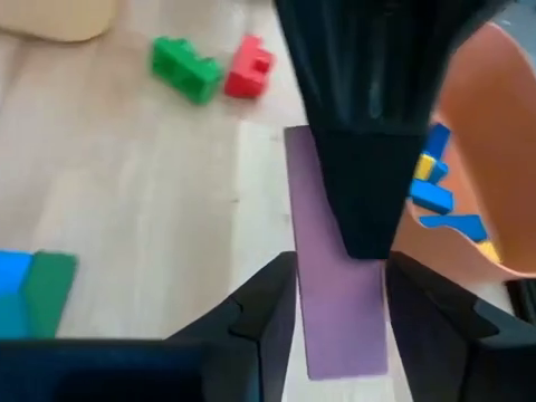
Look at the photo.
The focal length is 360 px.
1. Starting above the green block near (x=189, y=72), does the gripper need to move left in the image to reach the pink bar?
No.
2. In top-left-origin pixel coordinates, is the y of the pink bar minus the y of the green block near (x=189, y=72) negative or positive?
Positive.
3. In 'from the camera, the green block near (x=189, y=72) is on the ___ of the pink bar', which option is correct, left or right?
Left.
